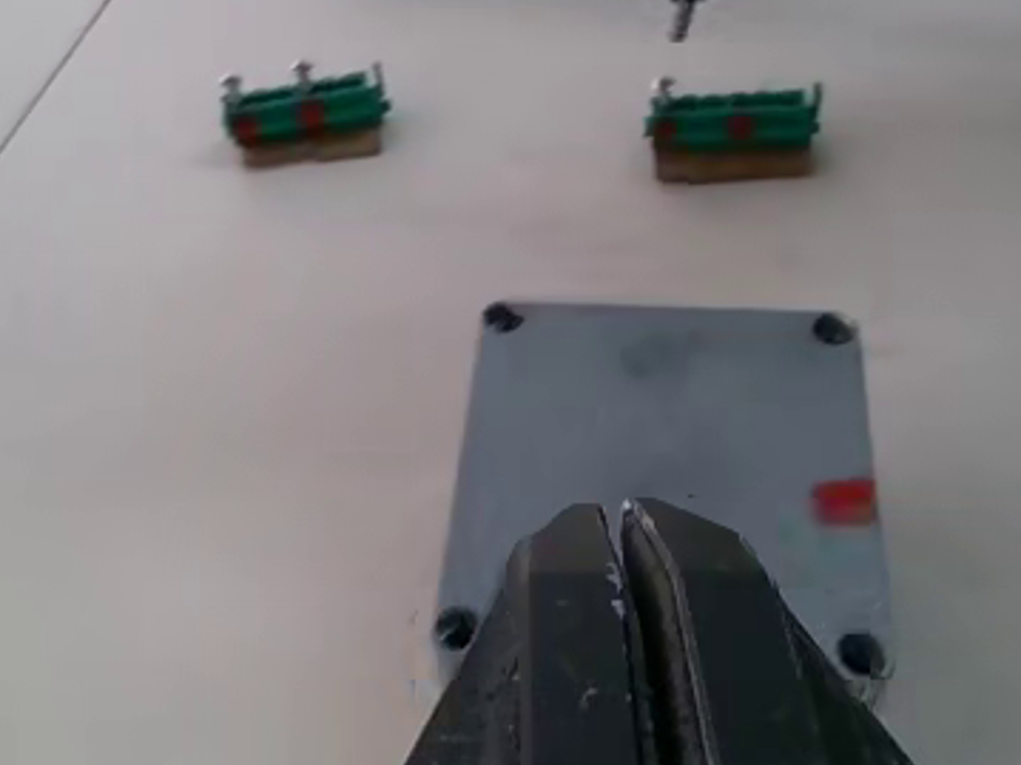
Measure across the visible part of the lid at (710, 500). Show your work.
Actual size ≈ 7.1 cm
Edges: (454, 489), (877, 508)
Size in the image = sqrt((877 - 454)^2 + (508 - 489)^2) = 423 px
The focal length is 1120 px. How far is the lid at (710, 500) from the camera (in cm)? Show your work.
Distance = focal length * actual size / size in the image = 1120 * 7.1 / 423 = 18.8 cm
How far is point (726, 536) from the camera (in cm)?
8.0
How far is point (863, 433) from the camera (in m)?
0.196
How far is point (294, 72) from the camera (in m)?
0.326
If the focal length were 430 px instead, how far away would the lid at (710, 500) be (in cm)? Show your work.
Distance = focal length * actual size / size in the image = 430 * 7.1 / 423 = 7.2 cm
